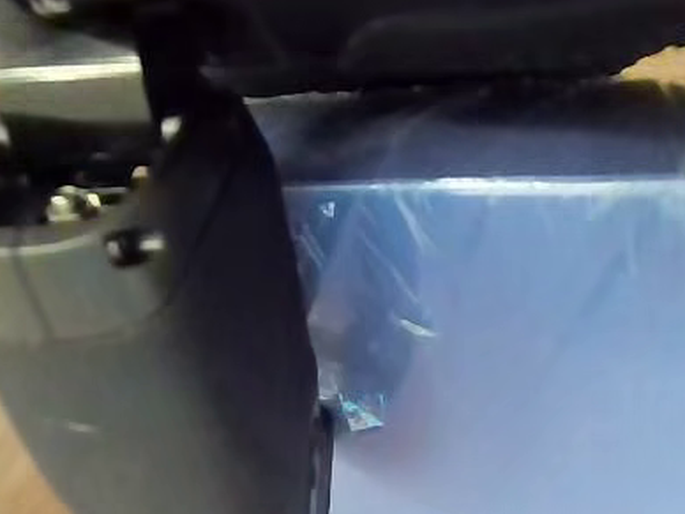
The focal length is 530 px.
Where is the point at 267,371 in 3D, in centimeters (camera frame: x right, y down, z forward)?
(-0.9, 1.4, 6.4)

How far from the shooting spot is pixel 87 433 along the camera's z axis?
63 mm

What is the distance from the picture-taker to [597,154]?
0.197 feet

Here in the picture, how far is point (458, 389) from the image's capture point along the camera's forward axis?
88 millimetres

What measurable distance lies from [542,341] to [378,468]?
51mm

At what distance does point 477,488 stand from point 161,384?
0.240 feet

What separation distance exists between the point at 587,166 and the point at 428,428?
5.7cm

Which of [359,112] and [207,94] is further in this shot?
[359,112]

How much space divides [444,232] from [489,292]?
11 millimetres

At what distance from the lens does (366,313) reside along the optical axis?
0.085 meters

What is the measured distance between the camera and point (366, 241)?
75 millimetres

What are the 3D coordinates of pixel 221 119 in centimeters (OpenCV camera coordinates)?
(-1.3, -1.4, 5.6)

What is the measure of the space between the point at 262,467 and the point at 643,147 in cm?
6.0

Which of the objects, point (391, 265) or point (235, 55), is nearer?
point (235, 55)

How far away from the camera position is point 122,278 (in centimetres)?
5.0

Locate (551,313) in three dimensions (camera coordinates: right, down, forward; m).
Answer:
(0.029, 0.008, 0.071)

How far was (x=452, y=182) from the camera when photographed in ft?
0.215

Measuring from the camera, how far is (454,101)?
74 mm

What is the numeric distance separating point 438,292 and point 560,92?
0.104ft

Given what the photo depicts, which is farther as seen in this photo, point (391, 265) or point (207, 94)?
point (391, 265)

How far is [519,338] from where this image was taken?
76mm
